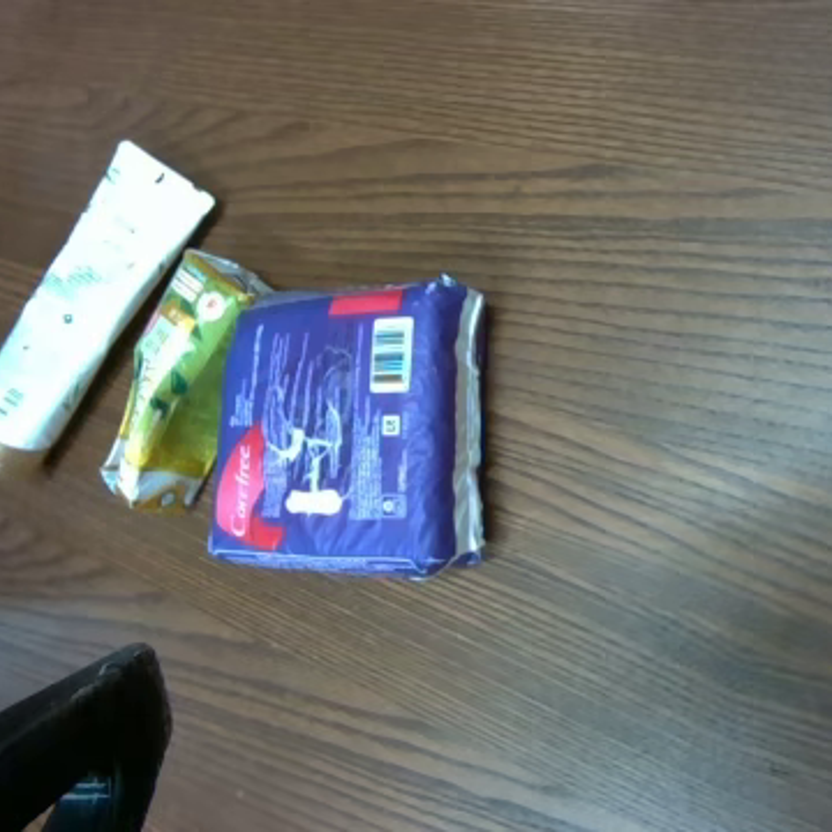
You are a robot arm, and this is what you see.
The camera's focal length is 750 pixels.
- If each half of the frame held a separate inventory, which half's inventory, left or right, would contain the tube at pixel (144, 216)?
= left
- Turning the image 90 degrees clockwise, in which half would the tube land, bottom or top?
= top
- If you push the barcode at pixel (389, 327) sideways from its right side, as seen from the camera, does it move toward the gripper or away from the gripper?
= away from the gripper
